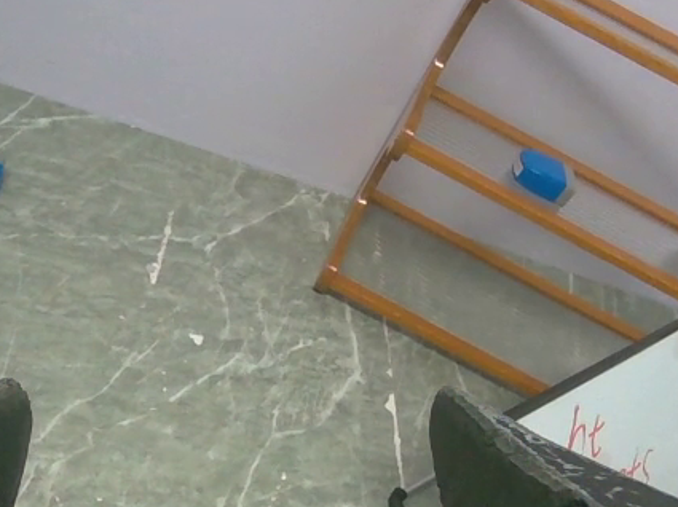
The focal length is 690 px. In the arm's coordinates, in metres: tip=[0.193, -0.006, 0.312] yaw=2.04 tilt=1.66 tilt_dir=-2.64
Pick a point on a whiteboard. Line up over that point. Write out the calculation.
Whiteboard: at (622, 410)
Going straight down, the gripper lands: below the image
Gap right in the image ≈ 0.302 m
Gap up in the image ≈ 0.172 m
Image right, in the arm's axes = (cos(yaw), sin(yaw)) = (cos(2.04), sin(2.04)) = (-0.452, 0.892)
Image up, in the arm's axes = (-sin(yaw), cos(yaw)) = (-0.892, -0.452)
Move = gap right × image right + gap up × image up = 0.302 × (-0.452, 0.892) + 0.172 × (-0.892, -0.452) = (-0.290, 0.192) m
Goal = tip + move = (0.193, -0.006) + (-0.290, 0.192) = (-0.097, 0.186) m
Length of the move = √((-0.290)² + 0.192²) = 0.348 m
Lined up already (within 0.02 m)? 0.348 ≥ 0.02, so no
